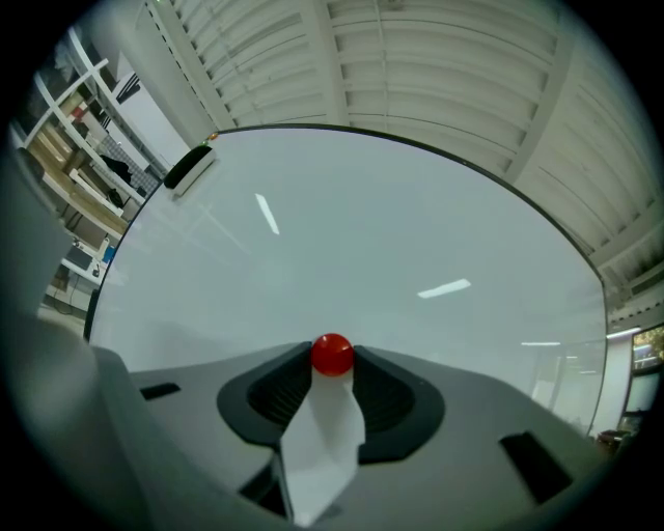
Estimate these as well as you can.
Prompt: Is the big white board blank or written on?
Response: Blank

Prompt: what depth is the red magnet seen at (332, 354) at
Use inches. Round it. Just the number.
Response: 4

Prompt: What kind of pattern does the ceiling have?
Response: It has pale, ridged panels running between wide beams.

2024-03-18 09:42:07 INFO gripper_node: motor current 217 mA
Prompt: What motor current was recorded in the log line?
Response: 217 mA

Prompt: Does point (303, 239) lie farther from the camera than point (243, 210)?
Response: No

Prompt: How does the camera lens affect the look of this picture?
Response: It gives a fisheye view, with curved lines and dark, rounded corners.

